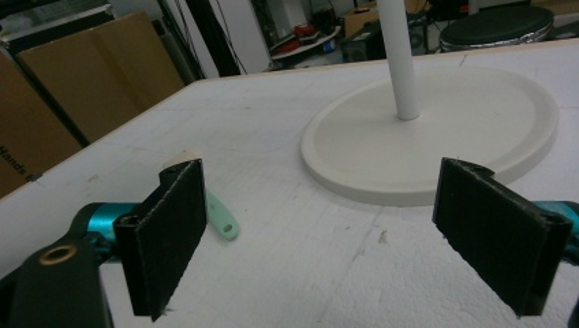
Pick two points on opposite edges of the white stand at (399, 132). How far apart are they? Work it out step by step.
True span ≈ 19.7 cm
Edge pixels: (312, 121), (548, 151)
Span in the image = sqrt((548 - 312)^2 + (151 - 121)^2) = 238 px
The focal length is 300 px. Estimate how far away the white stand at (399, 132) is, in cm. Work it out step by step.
Distance from the camera = focal length * true span / span in the image = 300 * 19.7 / 238 = 24.8 cm
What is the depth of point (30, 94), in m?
1.571
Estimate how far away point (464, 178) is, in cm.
8.3
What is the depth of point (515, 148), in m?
0.196
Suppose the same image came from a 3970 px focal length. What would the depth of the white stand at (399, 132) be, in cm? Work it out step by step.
Distance from the camera = focal length * true span / span in the image = 3970 * 19.7 / 238 = 328.6 cm
